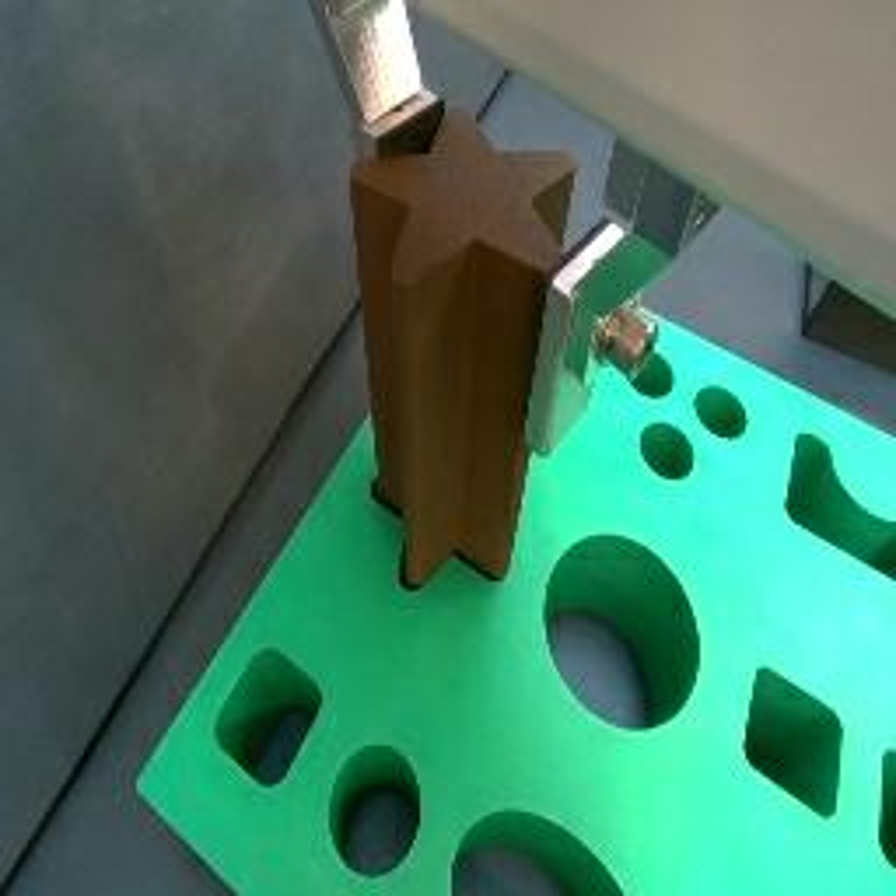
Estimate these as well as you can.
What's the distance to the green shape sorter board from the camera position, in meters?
Close to 0.21 metres.
